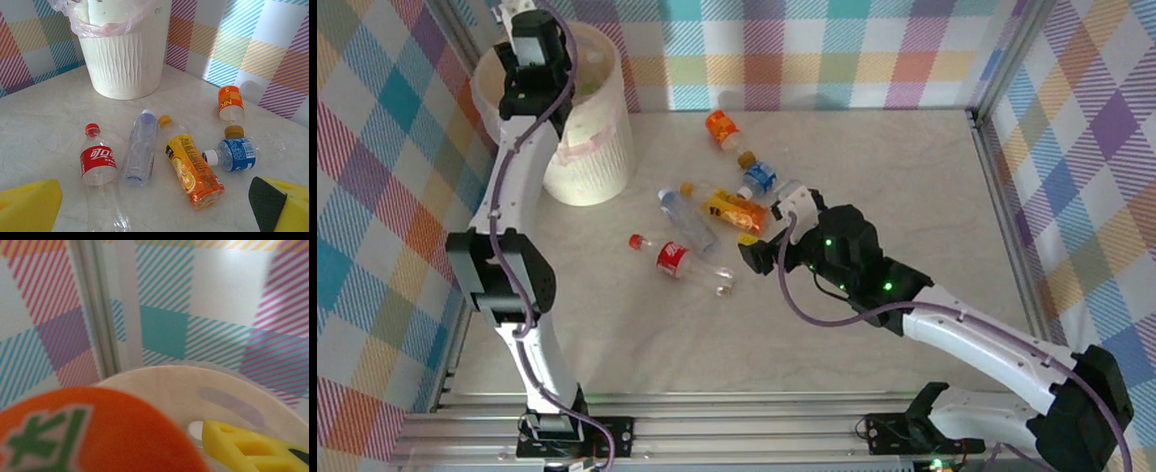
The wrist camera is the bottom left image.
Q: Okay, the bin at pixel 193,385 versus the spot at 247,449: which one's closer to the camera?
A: spot at 247,449
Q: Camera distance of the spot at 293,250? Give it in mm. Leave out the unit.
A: 186
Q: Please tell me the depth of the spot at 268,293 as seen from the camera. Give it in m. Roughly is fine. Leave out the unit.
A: 0.21
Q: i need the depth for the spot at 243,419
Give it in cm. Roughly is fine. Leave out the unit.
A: 23
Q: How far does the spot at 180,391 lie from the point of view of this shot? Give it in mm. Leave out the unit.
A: 258
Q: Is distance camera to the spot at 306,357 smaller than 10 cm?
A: no
